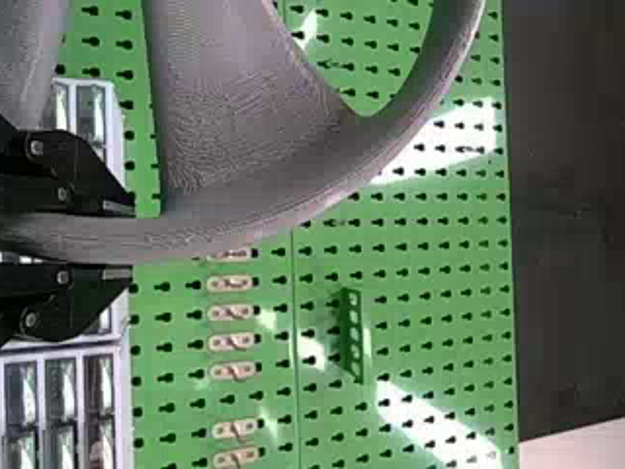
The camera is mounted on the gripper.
<question>hey which is further back, point x=391, y=184 or point x=106, y=409</question>
<answer>The farther one is point x=391, y=184.</answer>
<question>Depth to point x=374, y=278, please.</question>
<answer>It's 79.9 centimeters away.</answer>
<question>I'd like the distance from the camera to point x=299, y=274.</question>
<answer>Depth: 75.1 centimeters.</answer>
<question>I want to know how far point x=106, y=409 is from point x=299, y=274.</question>
<answer>36.7 centimeters or so.</answer>
<question>From where the camera stands, is point x=588, y=313 or point x=456, y=94 closer?</question>
<answer>Going with point x=456, y=94.</answer>
<question>Camera distance of point x=342, y=450?</question>
<answer>About 76.7 centimeters.</answer>
